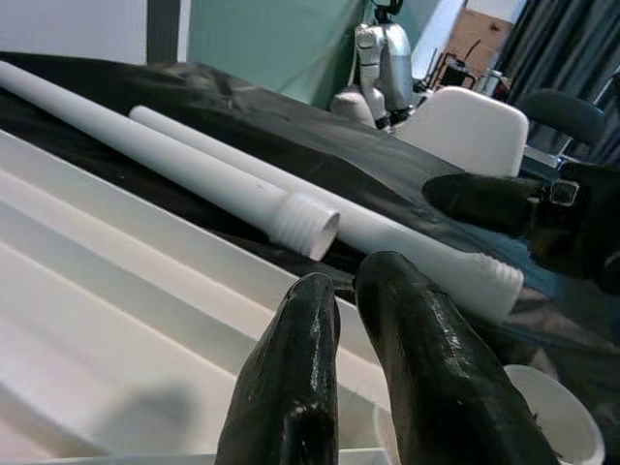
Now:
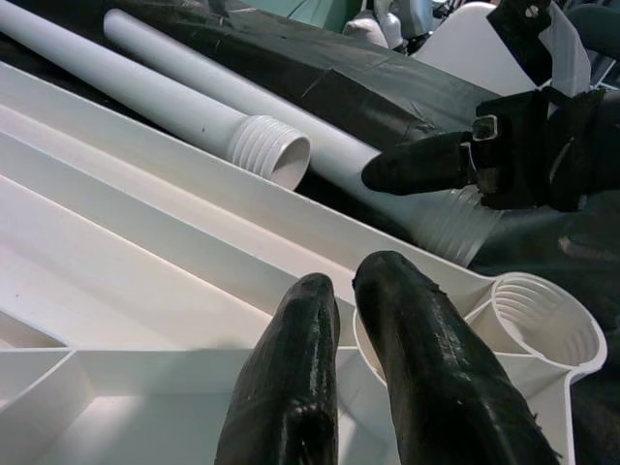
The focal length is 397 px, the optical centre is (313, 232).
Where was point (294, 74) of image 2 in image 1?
[299, 157]
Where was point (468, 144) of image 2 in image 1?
moved
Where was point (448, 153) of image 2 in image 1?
moved
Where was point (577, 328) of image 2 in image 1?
[575, 422]
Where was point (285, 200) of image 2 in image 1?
hidden
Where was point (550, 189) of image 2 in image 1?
moved
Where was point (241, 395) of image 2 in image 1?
on the gripper
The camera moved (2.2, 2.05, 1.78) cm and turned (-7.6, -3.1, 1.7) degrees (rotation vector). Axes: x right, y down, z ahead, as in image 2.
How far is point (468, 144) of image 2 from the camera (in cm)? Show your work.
Same point in image 1: it moved, so can't triangulate
Depth: about 20.0 cm
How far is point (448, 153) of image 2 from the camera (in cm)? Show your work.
Same point in image 1: it moved, so can't triangulate
Depth: about 20.6 cm
